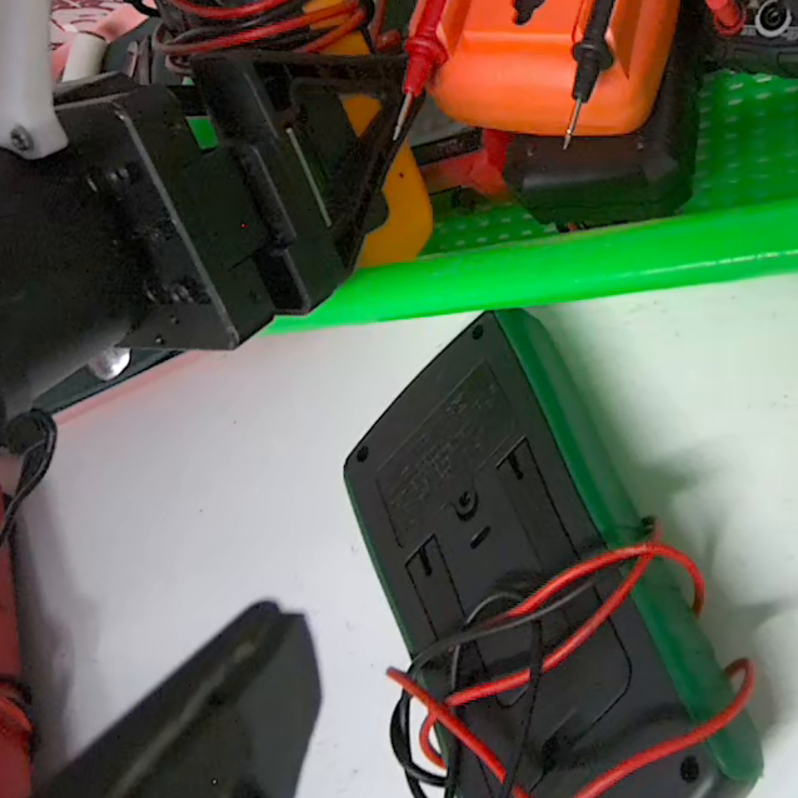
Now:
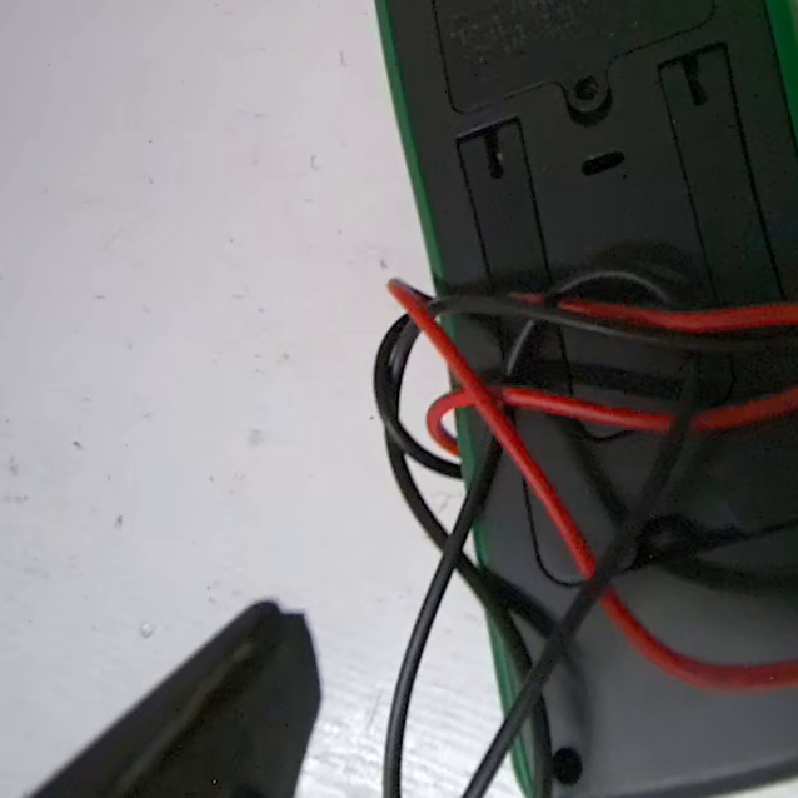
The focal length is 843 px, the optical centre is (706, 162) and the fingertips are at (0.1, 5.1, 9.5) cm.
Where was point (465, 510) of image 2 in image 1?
[448, 791]
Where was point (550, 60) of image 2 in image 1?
[444, 492]
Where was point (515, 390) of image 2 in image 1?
[457, 695]
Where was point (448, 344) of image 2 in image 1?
[420, 689]
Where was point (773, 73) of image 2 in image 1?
[552, 442]
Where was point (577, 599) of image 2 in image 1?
[496, 797]
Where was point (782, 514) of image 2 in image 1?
[609, 699]
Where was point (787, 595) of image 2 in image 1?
[621, 747]
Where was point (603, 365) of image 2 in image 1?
[502, 658]
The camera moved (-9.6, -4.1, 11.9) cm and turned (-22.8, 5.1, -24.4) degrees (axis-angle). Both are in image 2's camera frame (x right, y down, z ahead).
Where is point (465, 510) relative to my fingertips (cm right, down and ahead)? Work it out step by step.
Same point in image 1: (448, 791)
Lens distortion: small, but non-square pixels can throw off triangulation
Depth ≈ 14.9 cm
Right of the camera ≈ -4.3 cm
Down from the camera ≈ 5.8 cm
From the fingertips = (right, down, depth) - fingertips = (-4.3, 5.8, 14.9) - (0.1, 5.1, 9.5) = (-4.4, 0.7, 5.4) cm
Between the fingers? no
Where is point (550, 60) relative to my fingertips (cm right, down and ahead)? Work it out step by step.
Same point in image 1: (444, 492)
Lens distortion: small
With the camera's turn undone = (444, 492) rotated by (22.8, -5.1, 24.4) degrees = (331, 6)
Disparity in x = 331 - 550 = -219 px
Pixels from centre = 331 - 706 = -375 px
Depth = (focal length × move right - pixels from centre × move ahead) / disparity = (843 × (-9.6) - (-375) × 11.9) / (-219) = (-8092.8 - (-4462.5)) / (-219) = -3630.3 / (-219) = 16.6 cm
Right of the camera = (x - centre x) × depth / focal length = (550 - 706) × 16.6 / 843 = -3.1 cm
Down from the camera = (y - centre y) × depth / focal length = (60 - 162) × 16.6 / 843 = -2.0 cm
From the fingertips = (right, down, depth) - fingertips = (-3.1, -2.0, 16.6) - (0.1, 5.1, 9.5) = (-3.2, -7.1, 7.1) cm
Between the fingers? no
